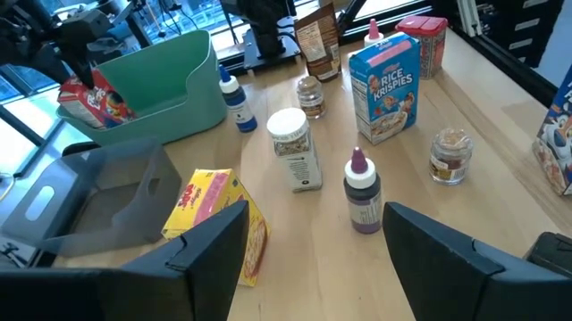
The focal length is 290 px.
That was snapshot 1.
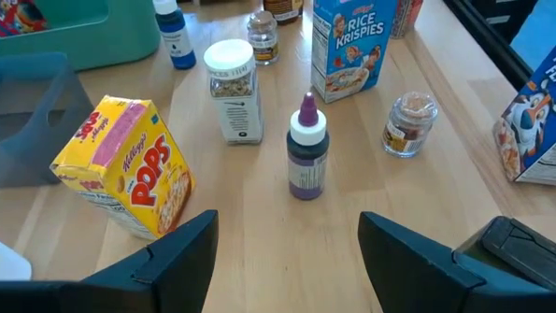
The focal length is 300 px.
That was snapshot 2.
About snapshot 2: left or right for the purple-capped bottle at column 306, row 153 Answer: right
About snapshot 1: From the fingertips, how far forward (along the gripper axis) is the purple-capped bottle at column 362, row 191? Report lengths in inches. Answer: 5.9
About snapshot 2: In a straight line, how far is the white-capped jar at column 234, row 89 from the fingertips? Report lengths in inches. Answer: 7.9
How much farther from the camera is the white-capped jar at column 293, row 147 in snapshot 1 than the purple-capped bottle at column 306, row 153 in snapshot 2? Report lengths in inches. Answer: 3.3
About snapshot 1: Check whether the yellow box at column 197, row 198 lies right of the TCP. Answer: No
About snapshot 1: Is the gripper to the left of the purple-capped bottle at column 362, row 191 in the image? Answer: Yes
